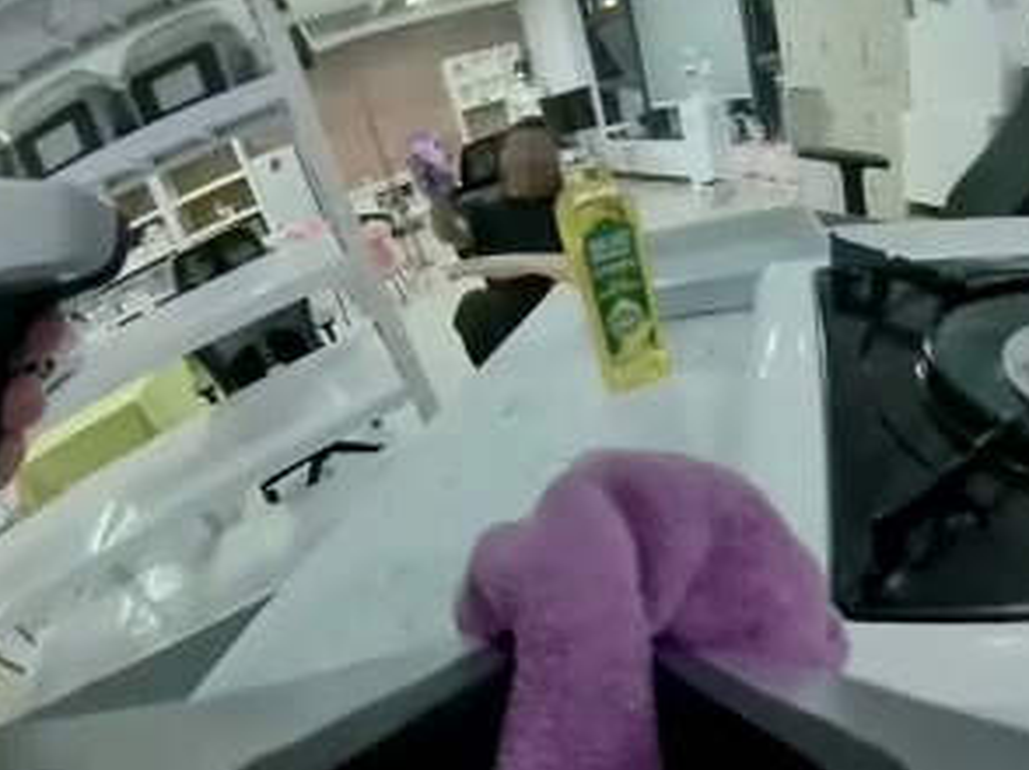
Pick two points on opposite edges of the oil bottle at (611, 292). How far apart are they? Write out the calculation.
True span: about 15.5 cm
Endpoints: (582, 169), (634, 386)
Apparent span = sqrt((634 - 582)^2 + (386 - 169)^2) = 223 px
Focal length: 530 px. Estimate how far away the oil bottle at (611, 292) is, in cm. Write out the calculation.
Depth = focal length * true span / apparent span = 530 * 15.5 / 223 = 36.8 cm
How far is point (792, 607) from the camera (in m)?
0.10
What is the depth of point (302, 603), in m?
0.28
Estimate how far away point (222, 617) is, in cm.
147.5
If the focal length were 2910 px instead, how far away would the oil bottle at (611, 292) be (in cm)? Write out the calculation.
Depth = focal length * true span / apparent span = 2910 * 15.5 / 223 = 202.3 cm
